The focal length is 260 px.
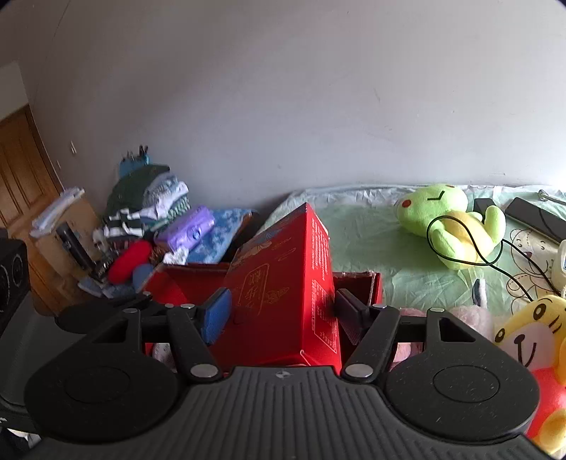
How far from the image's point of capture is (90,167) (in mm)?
1279

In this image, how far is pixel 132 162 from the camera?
944mm

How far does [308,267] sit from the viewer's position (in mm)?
128

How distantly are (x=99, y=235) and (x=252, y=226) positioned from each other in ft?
2.16

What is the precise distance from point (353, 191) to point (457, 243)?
340mm

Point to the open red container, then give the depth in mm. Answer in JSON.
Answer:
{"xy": [177, 283], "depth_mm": 358}

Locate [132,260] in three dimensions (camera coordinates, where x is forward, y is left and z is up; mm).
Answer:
(617, 407, -78)

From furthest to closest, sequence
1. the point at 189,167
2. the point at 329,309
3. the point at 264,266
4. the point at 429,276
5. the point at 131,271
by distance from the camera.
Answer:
the point at 189,167
the point at 131,271
the point at 429,276
the point at 264,266
the point at 329,309

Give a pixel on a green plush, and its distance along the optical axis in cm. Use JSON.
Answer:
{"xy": [448, 223], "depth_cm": 32.3}

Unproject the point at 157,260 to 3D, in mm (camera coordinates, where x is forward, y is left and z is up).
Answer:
(635, 335, -76)

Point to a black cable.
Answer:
(512,276)

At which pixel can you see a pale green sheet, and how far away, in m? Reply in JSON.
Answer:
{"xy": [382, 248], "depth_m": 0.445}

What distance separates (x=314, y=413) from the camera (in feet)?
0.14

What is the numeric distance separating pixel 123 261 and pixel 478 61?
0.96 metres

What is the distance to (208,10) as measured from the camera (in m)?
0.49

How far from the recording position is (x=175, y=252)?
623mm

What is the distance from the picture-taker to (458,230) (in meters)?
0.32

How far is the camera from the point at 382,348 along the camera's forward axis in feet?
0.22

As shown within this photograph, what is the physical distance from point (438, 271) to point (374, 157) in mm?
329

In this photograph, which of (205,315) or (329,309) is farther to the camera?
(329,309)

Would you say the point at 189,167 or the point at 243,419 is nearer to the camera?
the point at 243,419

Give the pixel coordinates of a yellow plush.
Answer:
[538, 336]
